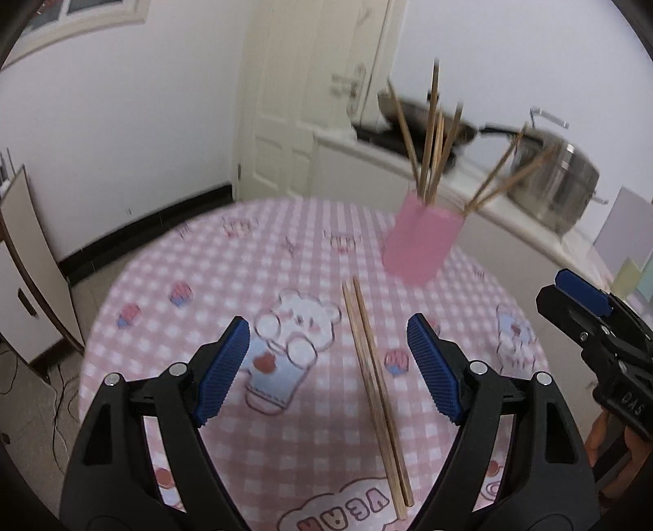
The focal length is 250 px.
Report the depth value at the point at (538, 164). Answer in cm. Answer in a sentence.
Measured from the camera, the point at (538, 164) is 16.4 centimetres away.

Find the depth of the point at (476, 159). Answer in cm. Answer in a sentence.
The camera sees the point at (476, 159) at a depth of 80.9 centimetres.

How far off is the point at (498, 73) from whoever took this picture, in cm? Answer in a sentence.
The point at (498, 73) lies at roughly 58.8 centimetres from the camera.

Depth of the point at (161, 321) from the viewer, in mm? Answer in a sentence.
The camera sees the point at (161, 321) at a depth of 201 millimetres.

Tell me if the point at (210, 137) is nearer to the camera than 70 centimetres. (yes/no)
No.

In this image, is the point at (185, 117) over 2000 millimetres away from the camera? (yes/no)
No.

